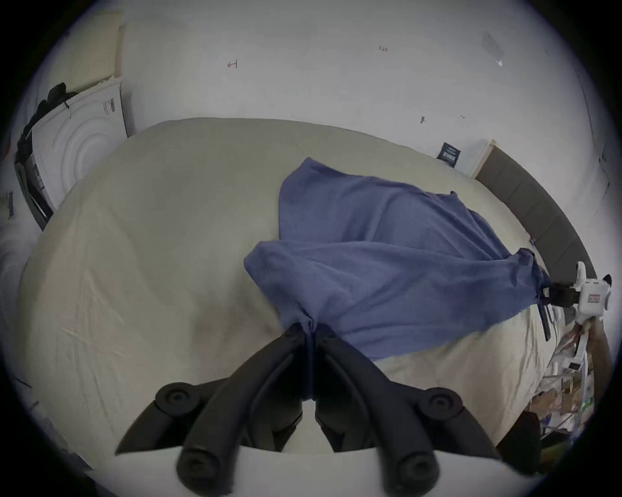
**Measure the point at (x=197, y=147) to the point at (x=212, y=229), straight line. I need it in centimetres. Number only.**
34.7

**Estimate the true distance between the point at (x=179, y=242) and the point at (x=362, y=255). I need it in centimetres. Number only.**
23.9

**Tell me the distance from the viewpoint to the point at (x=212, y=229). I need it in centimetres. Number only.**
23.2

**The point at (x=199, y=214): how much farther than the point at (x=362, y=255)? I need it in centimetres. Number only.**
3.5

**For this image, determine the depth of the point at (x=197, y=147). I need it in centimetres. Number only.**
39.2

